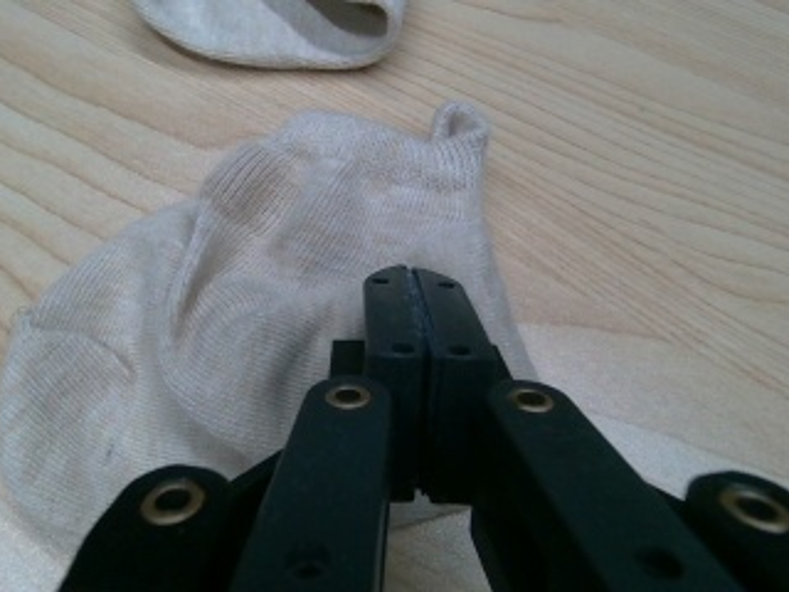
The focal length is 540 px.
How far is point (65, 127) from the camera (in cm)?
13.7
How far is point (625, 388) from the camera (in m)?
0.116
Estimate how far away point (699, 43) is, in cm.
17.5
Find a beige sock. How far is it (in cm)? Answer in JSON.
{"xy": [166, 361], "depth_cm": 9.1}
